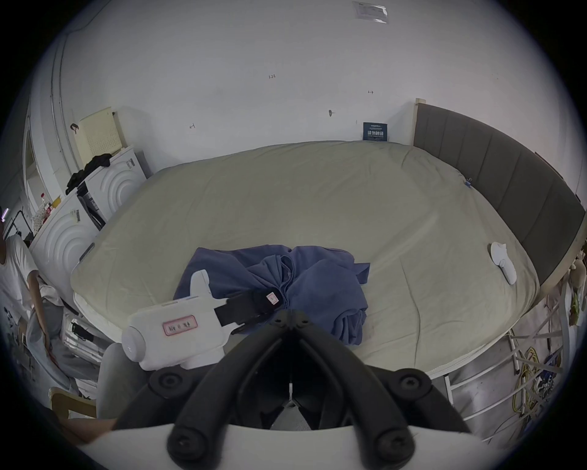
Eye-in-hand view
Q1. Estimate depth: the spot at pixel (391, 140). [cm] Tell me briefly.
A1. Maybe 99.7 centimeters.

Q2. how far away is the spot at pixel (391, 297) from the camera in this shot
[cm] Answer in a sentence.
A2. It's 27.3 centimeters away.

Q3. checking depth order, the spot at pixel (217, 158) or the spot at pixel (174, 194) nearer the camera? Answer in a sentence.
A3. It's the spot at pixel (174, 194).

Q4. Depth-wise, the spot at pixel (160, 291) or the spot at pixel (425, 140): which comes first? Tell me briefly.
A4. Closer: the spot at pixel (160, 291)

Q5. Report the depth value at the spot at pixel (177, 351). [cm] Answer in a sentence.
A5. The camera is 12.2 centimeters from the spot at pixel (177, 351).

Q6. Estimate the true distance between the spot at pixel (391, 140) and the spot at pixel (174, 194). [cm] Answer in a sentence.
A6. The distance is about 139.6 centimeters.

